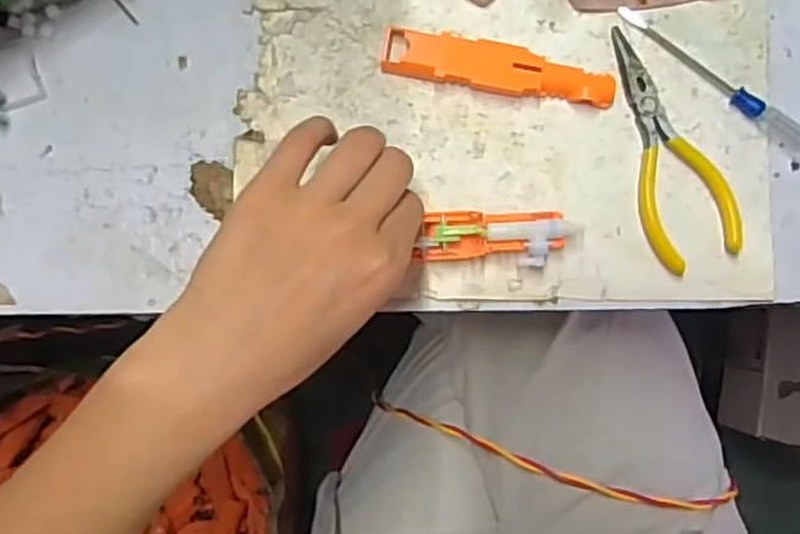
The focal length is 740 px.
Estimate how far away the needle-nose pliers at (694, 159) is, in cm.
38.2
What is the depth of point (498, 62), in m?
0.369
